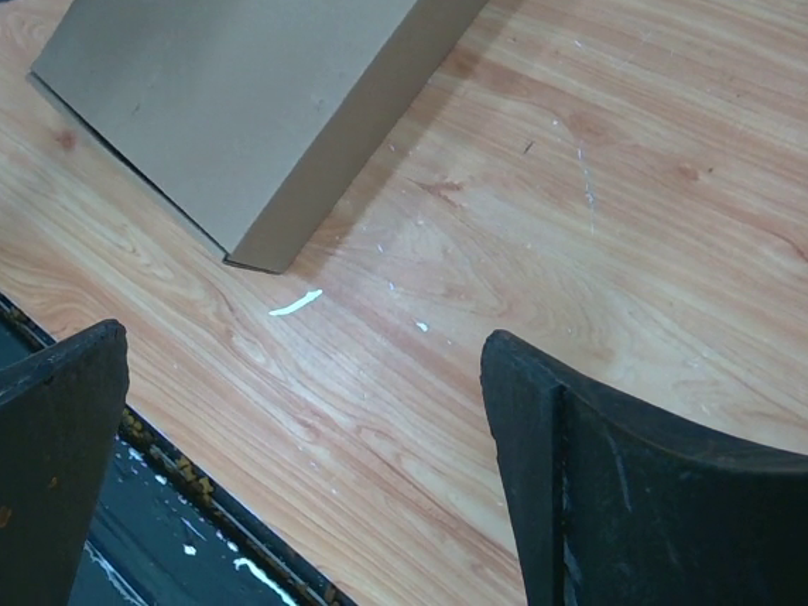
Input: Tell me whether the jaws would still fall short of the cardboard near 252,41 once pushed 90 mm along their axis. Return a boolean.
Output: true
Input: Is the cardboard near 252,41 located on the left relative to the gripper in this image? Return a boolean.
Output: true
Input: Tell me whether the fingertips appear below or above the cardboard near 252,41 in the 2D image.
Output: below
